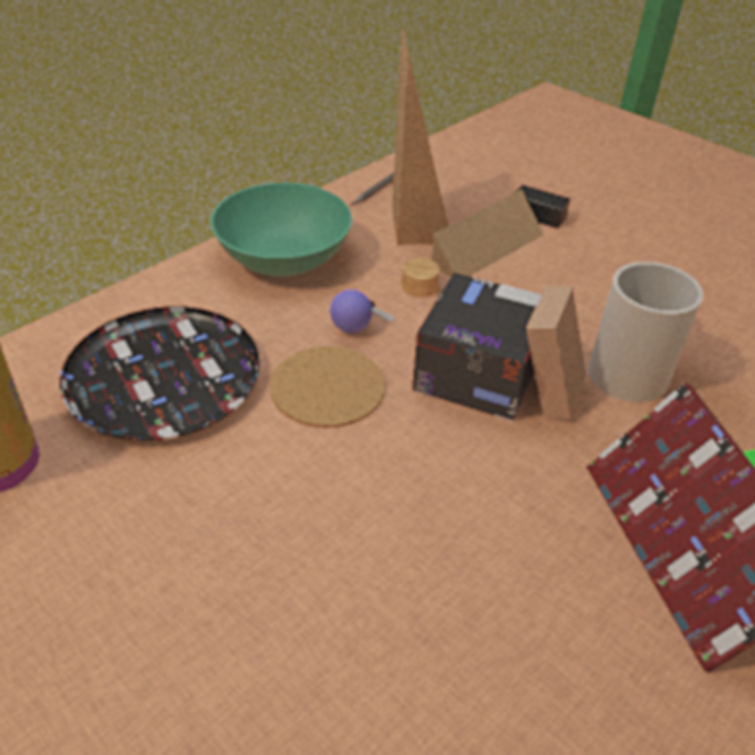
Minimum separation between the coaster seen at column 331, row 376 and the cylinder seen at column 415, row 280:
10 centimeters
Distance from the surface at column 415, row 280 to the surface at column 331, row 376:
14 centimeters
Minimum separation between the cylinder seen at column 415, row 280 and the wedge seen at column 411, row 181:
6 centimeters
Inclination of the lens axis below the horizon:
43 degrees
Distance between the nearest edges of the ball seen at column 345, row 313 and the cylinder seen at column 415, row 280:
6 centimeters
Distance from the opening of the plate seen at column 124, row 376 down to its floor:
1 centimeter
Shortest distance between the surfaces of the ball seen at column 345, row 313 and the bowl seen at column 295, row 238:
5 centimeters
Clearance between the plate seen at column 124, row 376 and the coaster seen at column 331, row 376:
1 centimeter
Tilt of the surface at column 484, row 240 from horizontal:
45 degrees
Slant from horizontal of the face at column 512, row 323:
0 degrees
